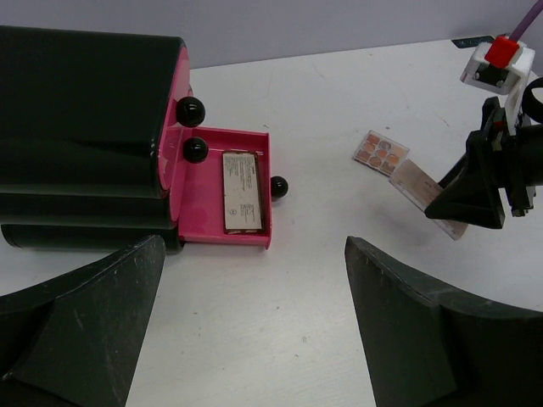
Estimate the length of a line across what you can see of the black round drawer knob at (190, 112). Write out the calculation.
Real size ≈ 2.8 cm
Opposite edges: (190, 97), (190, 126)
Apparent size = 126 − 97 = 29 px
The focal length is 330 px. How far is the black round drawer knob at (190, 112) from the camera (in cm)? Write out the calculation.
Distance from the camera = focal length × real size ÷ apparent size = 330 × 2.8 ÷ 29 = 31.9 cm
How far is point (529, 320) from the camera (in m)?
0.045
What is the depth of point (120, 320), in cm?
10.8
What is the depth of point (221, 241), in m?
0.408
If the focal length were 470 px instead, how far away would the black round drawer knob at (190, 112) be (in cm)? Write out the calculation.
Distance from the camera = focal length × real size ÷ apparent size = 470 × 2.8 ÷ 29 = 45.4 cm
